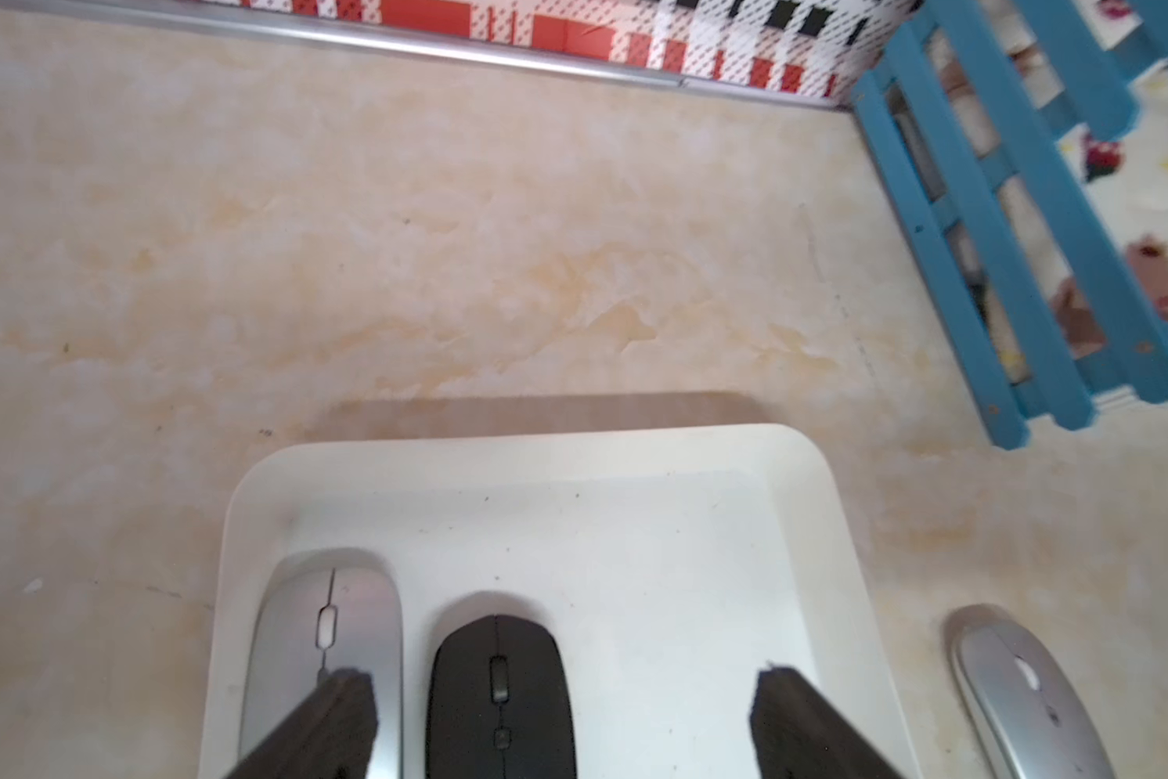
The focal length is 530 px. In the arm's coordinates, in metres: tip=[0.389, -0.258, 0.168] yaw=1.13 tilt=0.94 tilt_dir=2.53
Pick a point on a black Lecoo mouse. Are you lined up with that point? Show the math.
Black Lecoo mouse: at (498, 751)
Where the gripper would land if lowered straight down: (483, 687)
Offset right in the image ≈ 0.006 m
Offset up in the image ≈ -0.020 m
Image right, in the arm's axes = (cos(yaw), sin(yaw)) = (cos(1.13), sin(1.13)) = (0.427, 0.904)
Image up, in the arm's axes = (-sin(yaw), cos(yaw)) = (-0.904, 0.427)
Move = offset right × image right + offset up × image up = 0.006 × (0.427, 0.904) + (-0.020) × (-0.904, 0.427) = (0.021, -0.003) m
Target = tip + move = (0.389, -0.258) + (0.021, -0.003) = (0.410, -0.261) m
Length of the move = √(0.021² + (-0.003)²) = 0.021 m
Lined up (within 0.02 m)? 0.021 ≥ 0.02, so no
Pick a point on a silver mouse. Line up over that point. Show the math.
Silver mouse: at (328, 629)
Where the gripper would land if lowered straight down: (483, 687)
Offset right in the image ≈ -0.062 m
Offset up in the image ≈ 0.019 m
Image right, in the arm's axes = (cos(yaw), sin(yaw)) = (cos(1.13), sin(1.13)) = (0.427, 0.904)
Image up, in the arm's axes = (-sin(yaw), cos(yaw)) = (-0.904, 0.427)
Move = offset right × image right + offset up × image up = -0.062 × (0.427, 0.904) + 0.019 × (-0.904, 0.427) = (-0.044, -0.048) m
Target = tip + move = (0.389, -0.258) + (-0.044, -0.048) = (0.345, -0.306) m
Length of the move = √((-0.044)² + (-0.048)²) = 0.065 m
Lined up before moving (within 0.02 m)? 0.065 ≥ 0.02, so no
